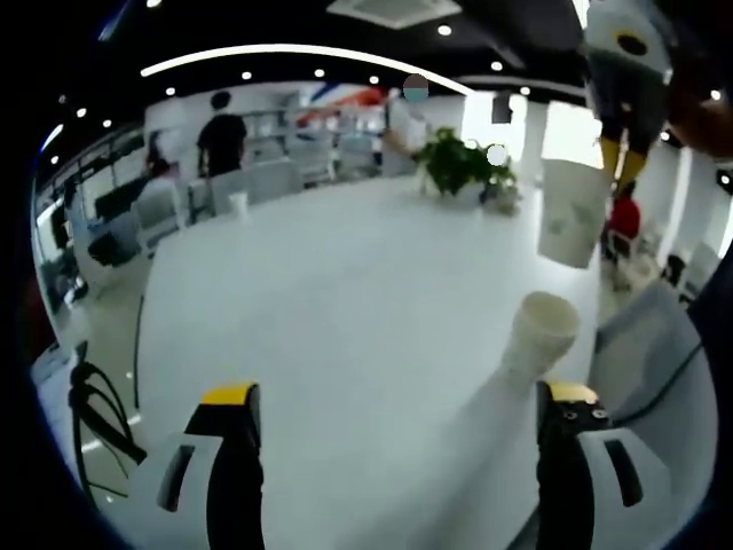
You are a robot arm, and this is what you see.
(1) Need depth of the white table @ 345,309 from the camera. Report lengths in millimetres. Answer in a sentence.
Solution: In this image, the depth of the white table @ 345,309 is roughly 369 millimetres.
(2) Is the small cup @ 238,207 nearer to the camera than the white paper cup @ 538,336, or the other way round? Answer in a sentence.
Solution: Comparing how far the white paper cup @ 538,336 and the small cup @ 238,207 are from the camera, the nearer is the white paper cup.
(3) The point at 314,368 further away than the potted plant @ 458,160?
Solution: No.
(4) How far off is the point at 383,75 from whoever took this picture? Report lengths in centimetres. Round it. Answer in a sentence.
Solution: Looking through the camera, the point at 383,75 is about 433 centimetres away.
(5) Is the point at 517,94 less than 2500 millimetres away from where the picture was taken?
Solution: No.
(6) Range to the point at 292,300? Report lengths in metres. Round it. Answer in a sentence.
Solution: Relative to the camera, the point at 292,300 sits at a depth of 0.38 metres.
